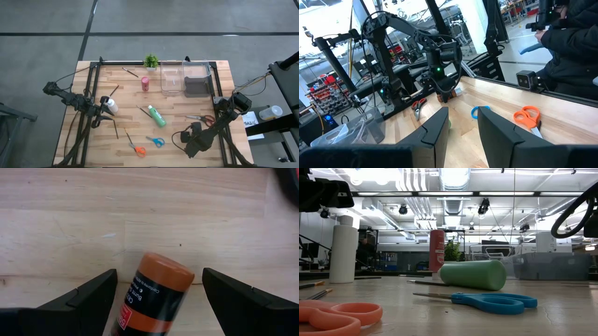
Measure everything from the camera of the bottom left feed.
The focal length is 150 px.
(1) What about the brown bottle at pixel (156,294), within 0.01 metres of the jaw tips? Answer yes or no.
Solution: No
